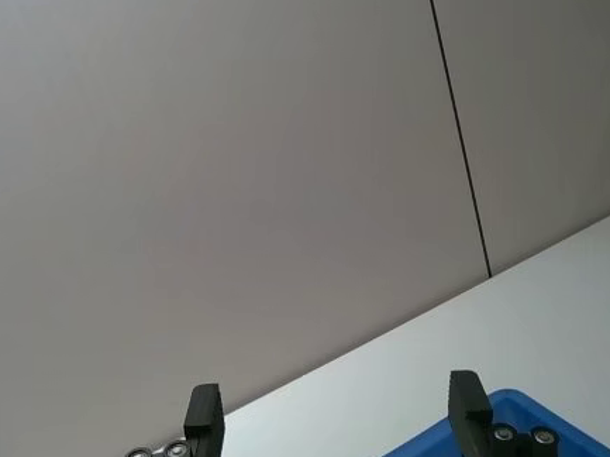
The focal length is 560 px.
Pixel x=230, y=103 and pixel x=541, y=160: which of them is farther from the lens?
Answer:
Pixel x=541, y=160
Pixel x=168, y=299 and pixel x=450, y=123: which of them is farther from the lens?
Answer:
Pixel x=450, y=123
Pixel x=596, y=82 and pixel x=61, y=395: which of them is farther from the lens?
Answer:
Pixel x=596, y=82
What's the distance to pixel x=488, y=182 from the camera position?
Answer:
25.6 inches
Estimate the distance that separates pixel x=596, y=82 and pixel x=488, y=182.
Answer:
7.8 inches
I need the actual distance from pixel x=61, y=395 to pixel x=541, y=160, not the on-screen one.
Answer:
23.1 inches
